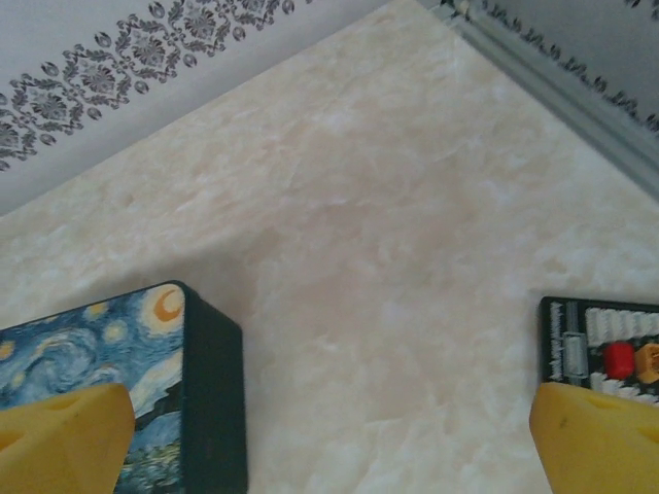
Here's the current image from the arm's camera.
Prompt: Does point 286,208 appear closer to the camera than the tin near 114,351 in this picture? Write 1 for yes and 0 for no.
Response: 0

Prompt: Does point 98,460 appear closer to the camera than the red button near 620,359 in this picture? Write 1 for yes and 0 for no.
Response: 1

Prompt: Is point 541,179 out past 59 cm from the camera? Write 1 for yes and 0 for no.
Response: 0

